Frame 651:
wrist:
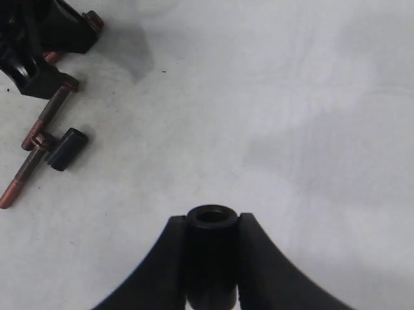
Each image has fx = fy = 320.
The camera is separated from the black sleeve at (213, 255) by 104 mm.
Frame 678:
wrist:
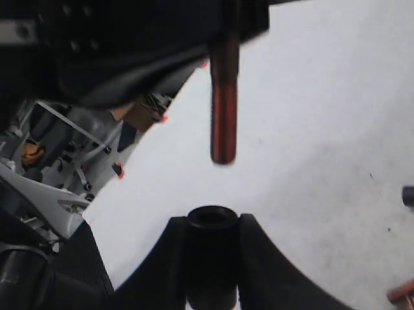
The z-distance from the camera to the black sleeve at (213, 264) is 109 mm.
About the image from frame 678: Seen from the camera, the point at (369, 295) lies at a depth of 257 mm.
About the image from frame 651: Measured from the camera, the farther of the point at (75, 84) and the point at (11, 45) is the point at (75, 84).
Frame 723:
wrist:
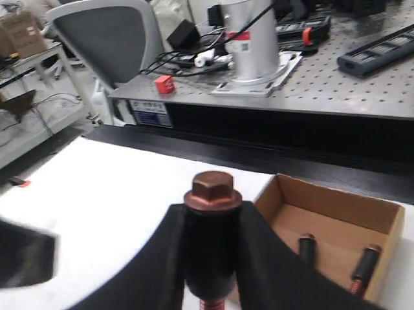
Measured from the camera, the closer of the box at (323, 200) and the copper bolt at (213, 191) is the copper bolt.
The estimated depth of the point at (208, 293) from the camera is 116 mm.
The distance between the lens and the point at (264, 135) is 540 mm.
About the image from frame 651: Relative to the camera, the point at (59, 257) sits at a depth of 264 mm.
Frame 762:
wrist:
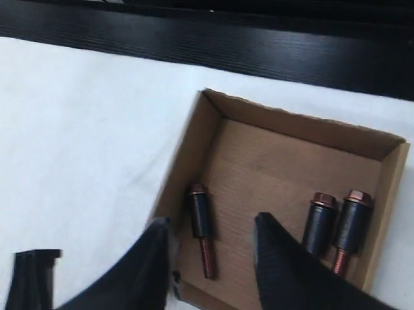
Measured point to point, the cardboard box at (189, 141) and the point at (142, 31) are 143 mm apart.
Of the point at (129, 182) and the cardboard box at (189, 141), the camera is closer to the cardboard box at (189, 141).
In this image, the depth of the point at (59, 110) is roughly 316 mm.
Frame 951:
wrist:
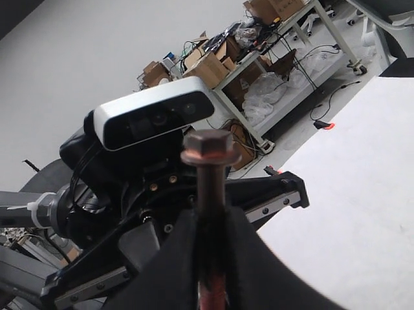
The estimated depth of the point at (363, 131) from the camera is 608 mm.
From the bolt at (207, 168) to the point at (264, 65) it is 2857 mm.
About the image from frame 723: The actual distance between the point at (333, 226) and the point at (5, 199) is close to 560 mm.
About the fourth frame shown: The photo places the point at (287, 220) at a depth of 232 mm.
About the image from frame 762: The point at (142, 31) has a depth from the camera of 314 mm.
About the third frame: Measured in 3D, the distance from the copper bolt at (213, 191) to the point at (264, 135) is 445 mm.
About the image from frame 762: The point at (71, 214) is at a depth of 284 mm.
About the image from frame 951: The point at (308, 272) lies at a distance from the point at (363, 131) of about 298 mm.
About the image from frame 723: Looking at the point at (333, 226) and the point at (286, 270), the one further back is the point at (333, 226).
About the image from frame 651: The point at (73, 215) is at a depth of 266 mm.
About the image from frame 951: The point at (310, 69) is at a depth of 2540 mm.
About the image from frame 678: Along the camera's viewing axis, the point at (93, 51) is 124 mm out.
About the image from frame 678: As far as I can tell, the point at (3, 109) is 148 mm from the camera.
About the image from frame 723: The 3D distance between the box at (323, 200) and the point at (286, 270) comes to 309 mm.
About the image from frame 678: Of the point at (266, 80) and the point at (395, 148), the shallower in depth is the point at (395, 148).
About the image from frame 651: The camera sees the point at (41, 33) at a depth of 232 mm.
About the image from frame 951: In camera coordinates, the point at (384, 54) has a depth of 1358 mm.
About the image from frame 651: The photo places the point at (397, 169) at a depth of 234 mm.
